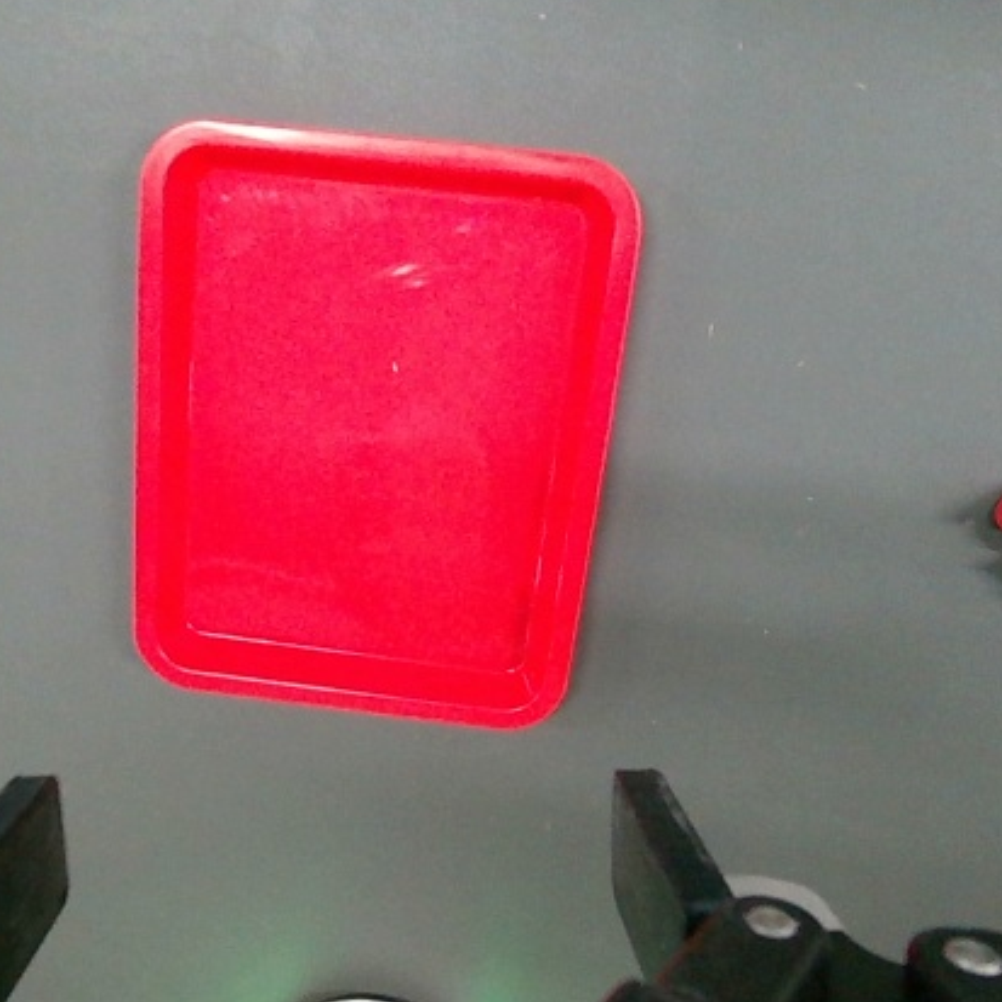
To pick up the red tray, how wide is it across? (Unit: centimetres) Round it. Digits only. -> 27
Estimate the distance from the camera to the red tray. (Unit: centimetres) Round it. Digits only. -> 50
